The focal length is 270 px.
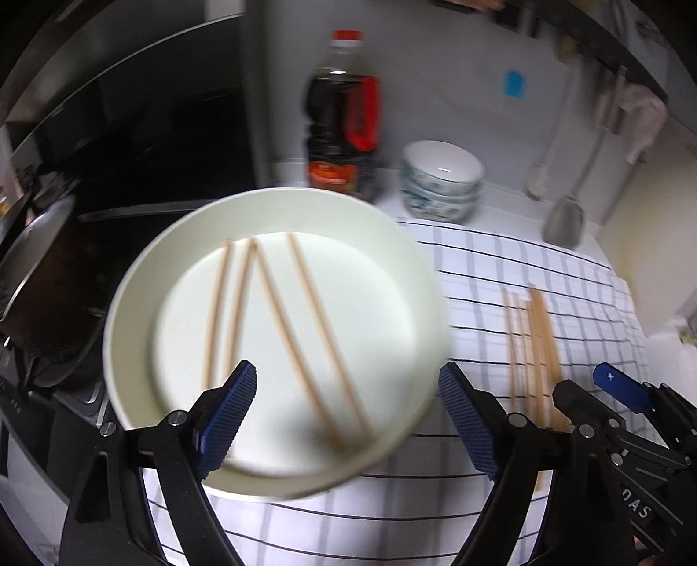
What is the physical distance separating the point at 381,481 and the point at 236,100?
0.45 metres

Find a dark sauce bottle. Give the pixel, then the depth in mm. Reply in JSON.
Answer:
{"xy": [343, 116], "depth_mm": 285}

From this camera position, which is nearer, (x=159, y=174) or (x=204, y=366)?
(x=204, y=366)

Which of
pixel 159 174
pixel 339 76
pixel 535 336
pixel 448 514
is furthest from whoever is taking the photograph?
pixel 159 174

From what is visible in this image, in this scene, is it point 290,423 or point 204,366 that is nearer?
point 290,423

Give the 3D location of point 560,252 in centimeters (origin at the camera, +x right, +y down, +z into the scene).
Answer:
(34.9, -5.4, 34.3)

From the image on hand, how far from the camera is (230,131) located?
307 mm

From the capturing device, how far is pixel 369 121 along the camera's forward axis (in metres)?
0.28

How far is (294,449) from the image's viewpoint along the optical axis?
17.3 centimetres

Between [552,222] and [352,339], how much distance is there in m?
0.40

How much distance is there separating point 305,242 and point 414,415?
0.23 m

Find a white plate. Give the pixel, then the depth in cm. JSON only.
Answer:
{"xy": [127, 306], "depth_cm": 19.2}

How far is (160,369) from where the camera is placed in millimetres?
201

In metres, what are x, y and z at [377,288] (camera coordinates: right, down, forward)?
(0.030, 0.005, 0.276)

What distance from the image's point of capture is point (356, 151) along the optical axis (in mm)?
313

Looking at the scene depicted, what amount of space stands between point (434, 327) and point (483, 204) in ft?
1.17

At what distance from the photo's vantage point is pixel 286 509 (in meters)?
0.16

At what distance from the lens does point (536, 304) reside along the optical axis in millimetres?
302

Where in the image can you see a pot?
(35, 271)

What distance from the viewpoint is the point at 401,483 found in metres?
0.18
